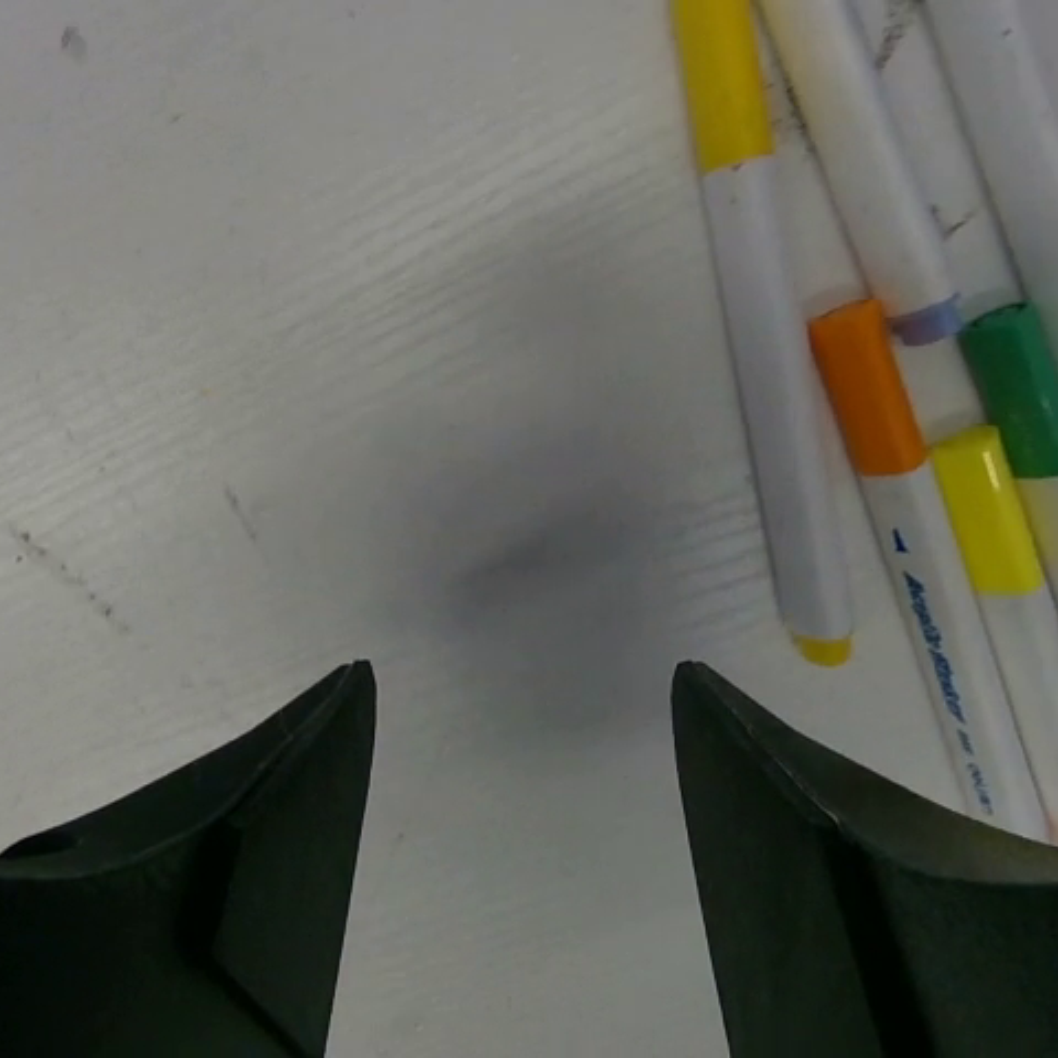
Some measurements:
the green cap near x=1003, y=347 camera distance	5.9 inches
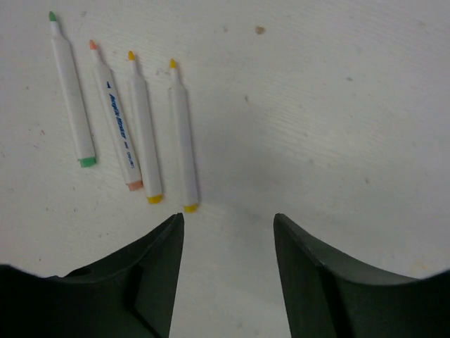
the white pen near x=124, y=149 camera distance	8.0 inches
